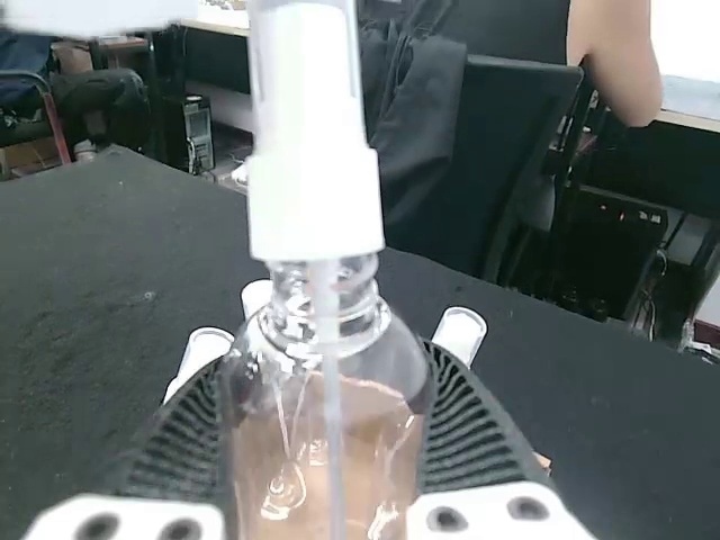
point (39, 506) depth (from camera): 11 inches
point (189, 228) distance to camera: 20 inches
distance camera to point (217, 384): 4 inches
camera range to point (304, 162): 4 inches
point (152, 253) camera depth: 18 inches
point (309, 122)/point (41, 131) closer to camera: Point (309, 122)
